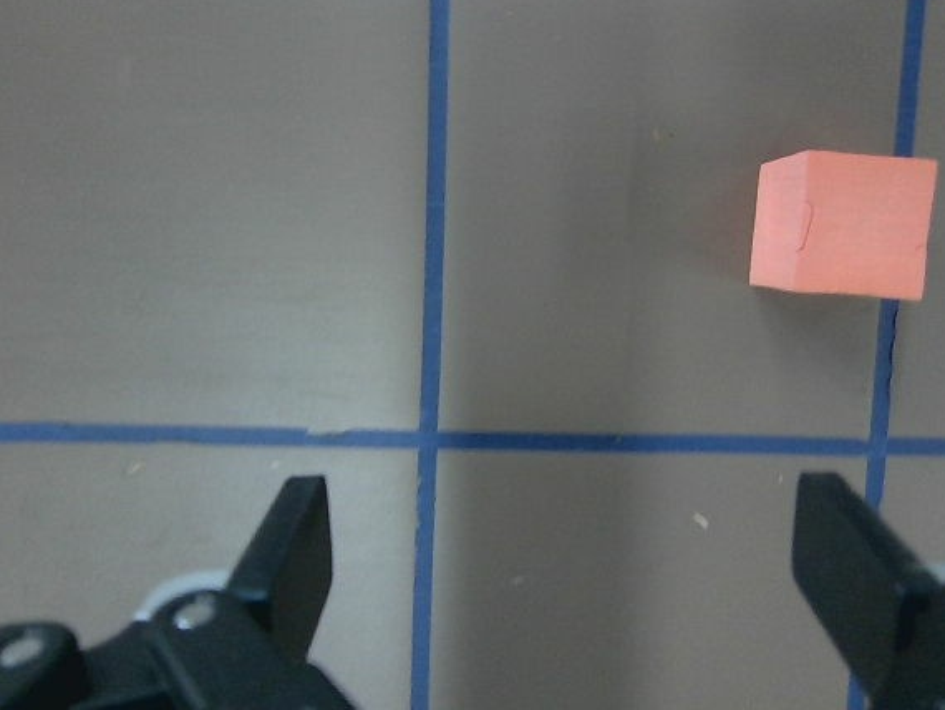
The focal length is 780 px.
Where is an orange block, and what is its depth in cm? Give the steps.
Position in the image: (843, 219)
Edges: (756, 217), (927, 230)
Apparent size = sqrt((927 - 756)^2 + (230 - 217)^2) = 171 px
True size ≈ 7.8 cm
Distance = focal length * true size / apparent size = 780 * 7.8 / 171 = 35.6 cm
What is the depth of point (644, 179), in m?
0.398
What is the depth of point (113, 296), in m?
0.398
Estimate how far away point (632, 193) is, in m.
0.398
